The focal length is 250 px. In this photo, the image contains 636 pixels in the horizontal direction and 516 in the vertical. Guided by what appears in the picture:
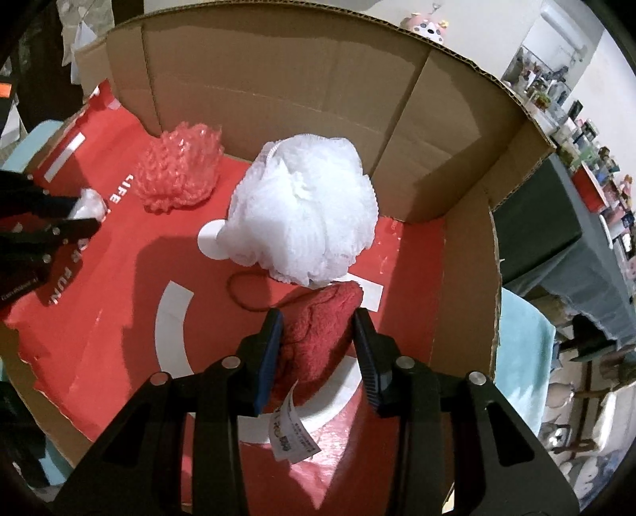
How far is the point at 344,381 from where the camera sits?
0.136m

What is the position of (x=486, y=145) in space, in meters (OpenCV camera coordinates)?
(0.103, -0.065, 0.112)

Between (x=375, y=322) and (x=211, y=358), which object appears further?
(x=375, y=322)

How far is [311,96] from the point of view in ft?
0.429

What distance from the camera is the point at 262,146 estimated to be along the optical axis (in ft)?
0.584

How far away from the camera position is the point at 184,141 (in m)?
0.132

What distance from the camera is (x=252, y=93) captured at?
0.453 feet

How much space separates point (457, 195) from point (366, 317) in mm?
116

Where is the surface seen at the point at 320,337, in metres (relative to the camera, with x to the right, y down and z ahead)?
(0.002, 0.036, 0.099)

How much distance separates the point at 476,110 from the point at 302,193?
0.110m

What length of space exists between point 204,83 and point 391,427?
10.30 inches

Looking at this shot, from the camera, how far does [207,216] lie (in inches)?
6.57

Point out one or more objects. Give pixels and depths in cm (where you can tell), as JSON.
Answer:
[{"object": "dark draped table", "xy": [557, 222]}, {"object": "white mesh bath pouf", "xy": [306, 214]}, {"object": "red fluffy cloth", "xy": [318, 341], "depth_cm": 9.8}]

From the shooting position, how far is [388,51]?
0.092m

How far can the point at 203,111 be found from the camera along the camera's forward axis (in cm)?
16.0

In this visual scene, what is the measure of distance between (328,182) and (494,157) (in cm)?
10.8

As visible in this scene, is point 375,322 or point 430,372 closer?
point 430,372
